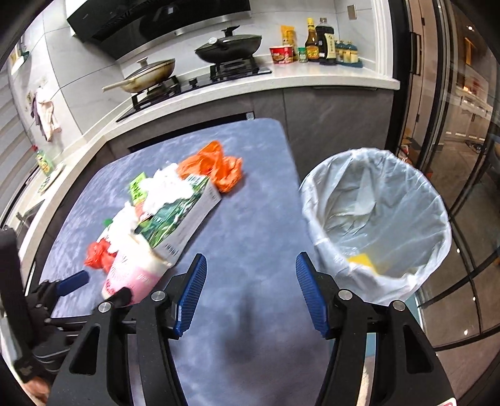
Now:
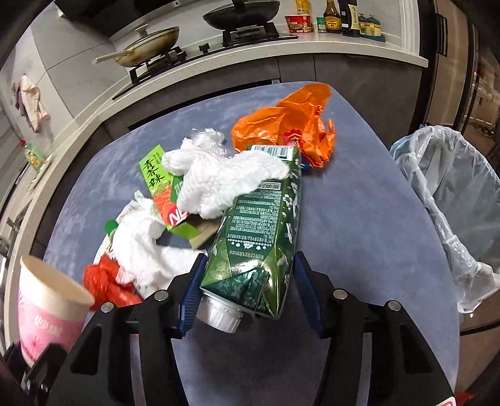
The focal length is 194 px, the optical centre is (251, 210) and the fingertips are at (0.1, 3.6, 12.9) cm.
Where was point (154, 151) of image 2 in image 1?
[140, 176]
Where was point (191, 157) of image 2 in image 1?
[155, 184]
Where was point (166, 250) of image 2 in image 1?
[137, 236]
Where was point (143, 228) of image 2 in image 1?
[126, 223]
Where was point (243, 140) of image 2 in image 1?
[182, 175]
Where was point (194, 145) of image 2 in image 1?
[163, 175]
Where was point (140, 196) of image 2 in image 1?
[128, 205]
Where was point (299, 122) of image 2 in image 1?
[212, 163]
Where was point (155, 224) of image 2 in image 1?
[133, 221]
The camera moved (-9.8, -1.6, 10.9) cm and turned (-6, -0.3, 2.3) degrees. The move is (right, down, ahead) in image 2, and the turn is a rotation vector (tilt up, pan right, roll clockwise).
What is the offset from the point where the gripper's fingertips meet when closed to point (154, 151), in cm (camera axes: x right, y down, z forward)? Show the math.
In image 1: (140, 176)
Lens distortion: too large to triangulate
Depth by eye: about 22.7 cm
Right of the camera: about -12.8 cm
Down from the camera: about -7.8 cm
From the fingertips = (right, down, depth) - fingertips = (-12.8, -7.8, 22.7) - (0.1, 3.6, 12.9) = (-12.9, -11.4, 9.8) cm
Would the fingertips close on that exact spot? no
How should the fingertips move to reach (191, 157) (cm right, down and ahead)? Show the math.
In image 1: (155, 184)
Lens distortion: too large to triangulate
Depth by eye: about 13.5 cm
Right of the camera: about -4.4 cm
Down from the camera: about -3.9 cm
From the fingertips = (right, down, depth) - fingertips = (-4.4, -3.9, 13.5) - (0.1, 3.6, 12.9) = (-4.5, -7.5, 0.6) cm
Would the fingertips close on that exact spot? no
